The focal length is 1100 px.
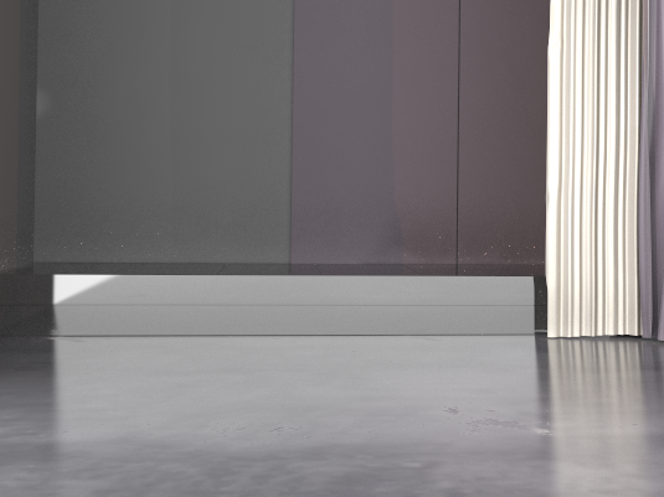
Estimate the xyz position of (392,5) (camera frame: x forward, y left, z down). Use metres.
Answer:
(6.52, -0.36, -1.46)

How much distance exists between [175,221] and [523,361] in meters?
2.61

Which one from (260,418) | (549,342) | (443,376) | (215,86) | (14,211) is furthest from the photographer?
(215,86)

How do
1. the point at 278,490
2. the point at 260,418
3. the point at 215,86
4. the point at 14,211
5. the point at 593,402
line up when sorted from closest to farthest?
the point at 278,490 < the point at 260,418 < the point at 593,402 < the point at 14,211 < the point at 215,86

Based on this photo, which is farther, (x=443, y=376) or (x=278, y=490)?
(x=443, y=376)

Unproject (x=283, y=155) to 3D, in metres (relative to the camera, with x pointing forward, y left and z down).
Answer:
(6.54, 0.29, -0.55)

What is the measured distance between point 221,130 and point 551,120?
2.06m

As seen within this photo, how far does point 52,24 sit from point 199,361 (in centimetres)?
273

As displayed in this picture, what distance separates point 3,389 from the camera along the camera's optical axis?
13.1 feet

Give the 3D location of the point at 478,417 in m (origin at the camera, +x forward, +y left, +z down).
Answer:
(3.48, -0.46, 0.53)

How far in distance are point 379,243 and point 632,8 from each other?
206 cm

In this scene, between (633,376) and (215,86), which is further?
(215,86)

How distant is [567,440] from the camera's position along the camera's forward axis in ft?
10.3

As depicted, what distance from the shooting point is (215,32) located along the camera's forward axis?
6.49m

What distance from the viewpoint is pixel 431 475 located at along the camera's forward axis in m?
2.75

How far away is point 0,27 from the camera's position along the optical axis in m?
5.59

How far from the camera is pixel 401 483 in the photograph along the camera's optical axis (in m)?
2.67

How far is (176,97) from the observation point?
6501 millimetres

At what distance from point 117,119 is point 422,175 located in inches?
71.8

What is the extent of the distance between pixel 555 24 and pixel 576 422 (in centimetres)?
265

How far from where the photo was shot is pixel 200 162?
6525 mm

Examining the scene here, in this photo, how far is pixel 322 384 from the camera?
408 centimetres

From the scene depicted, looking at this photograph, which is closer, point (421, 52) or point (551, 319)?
point (551, 319)
